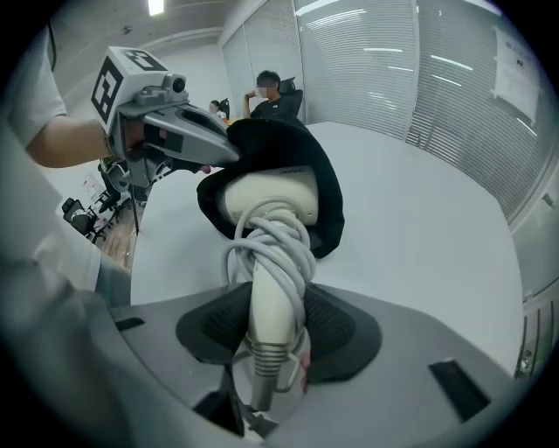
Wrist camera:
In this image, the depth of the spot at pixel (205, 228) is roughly 21.1 centimetres.
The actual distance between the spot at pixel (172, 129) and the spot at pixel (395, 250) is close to 26.9 centimetres.
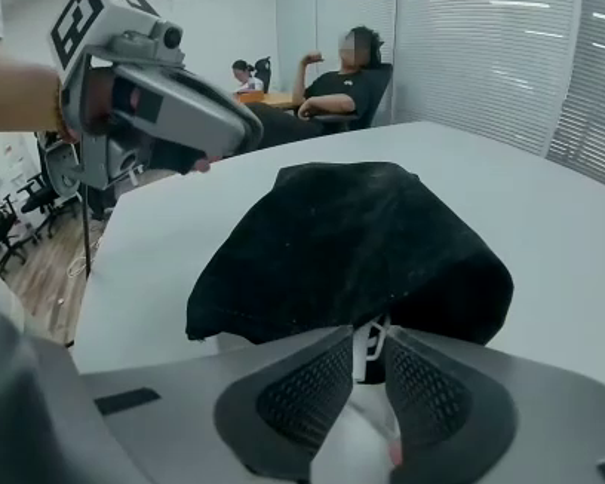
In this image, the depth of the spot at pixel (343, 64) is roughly 108.7 centimetres.
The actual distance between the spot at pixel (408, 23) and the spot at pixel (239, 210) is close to 147.6 centimetres.
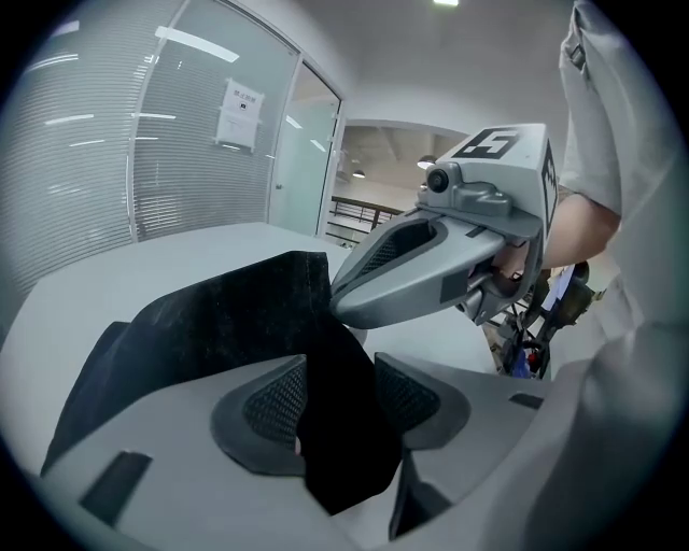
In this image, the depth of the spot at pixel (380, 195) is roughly 439.4 centimetres.
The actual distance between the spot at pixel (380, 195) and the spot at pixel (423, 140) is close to 190.2 centimetres.
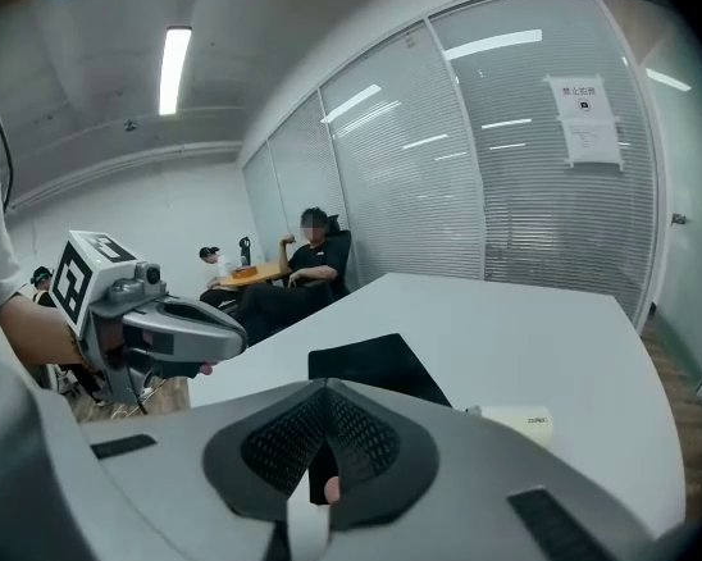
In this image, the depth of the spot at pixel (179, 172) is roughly 208.1 centimetres.
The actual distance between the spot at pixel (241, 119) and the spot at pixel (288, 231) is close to 200.0 centimetres.
